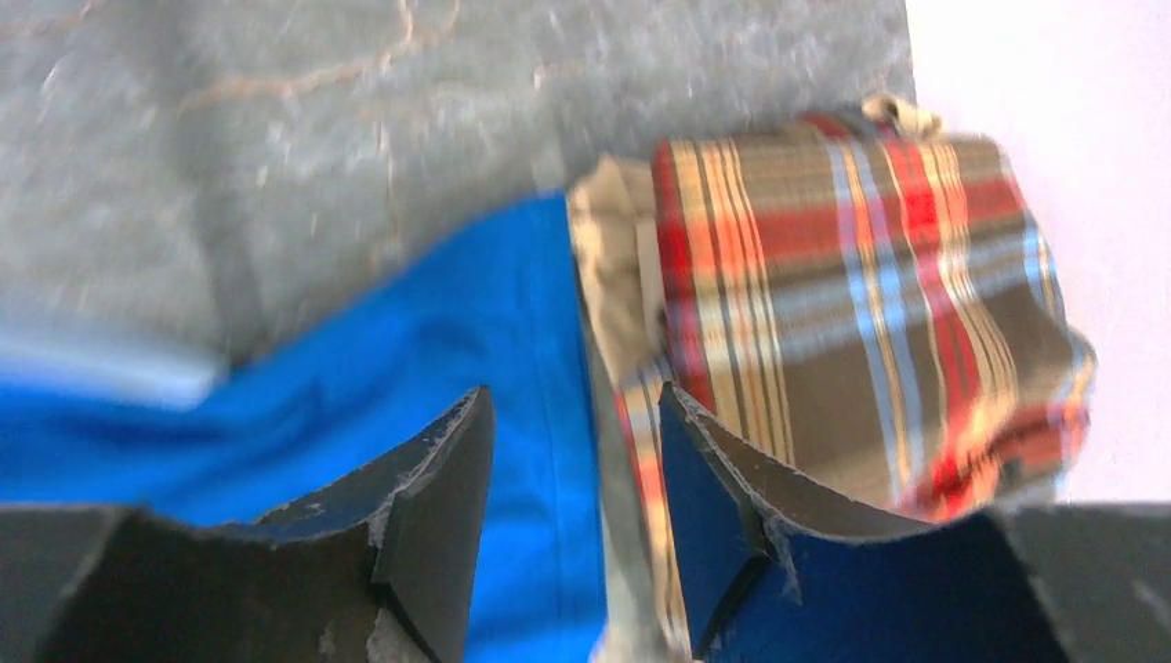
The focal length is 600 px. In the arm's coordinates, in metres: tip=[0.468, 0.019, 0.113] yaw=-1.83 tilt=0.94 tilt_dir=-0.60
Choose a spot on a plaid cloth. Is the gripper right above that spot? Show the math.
Plaid cloth: pixel (876, 346)
Going straight down, the gripper lands at: (478, 371)
Error right in the picture ≈ 0.131 m
Error up in the picture ≈ 0.011 m
Picture right, in the arm's axes = (cos(yaw), sin(yaw)) = (cos(-1.83), sin(-1.83)) = (-0.256, -0.967)
Picture up, in the arm's axes = (-sin(yaw), cos(yaw)) = (0.967, -0.256)
Move = error right × picture right + error up × picture up = 0.131 × (-0.256, -0.967) + 0.011 × (0.967, -0.256) = (-0.023, -0.129) m
Target = tip + move = (0.468, 0.019) + (-0.023, -0.129) = (0.445, -0.110) m
Distance to move = √((-0.023)² + (-0.129)²) = 0.131 m
Lined up (within 0.02 m)? 0.131 ≥ 0.02, so no
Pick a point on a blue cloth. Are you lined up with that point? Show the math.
Blue cloth: pixel (470, 323)
Going straight down, the gripper lands at: (478, 371)
Error right in the picture ≈ -0.004 m
Error up in the picture ≈ 0.019 m
Picture right, in the arm's axes = (cos(yaw), sin(yaw)) = (cos(-1.83), sin(-1.83)) = (-0.256, -0.967)
Picture up, in the arm's axes = (-sin(yaw), cos(yaw)) = (0.967, -0.256)
Move = error right × picture right + error up × picture up = -0.004 × (-0.256, -0.967) + 0.019 × (0.967, -0.256) = (0.019, -0.001) m
Target = tip + move = (0.468, 0.019) + (0.019, -0.001) = (0.487, 0.018) m
Distance to move = √(0.019² + (-0.001)²) = 0.019 m
Lined up (within 0.02 m)? 0.019 < 0.02, so yes
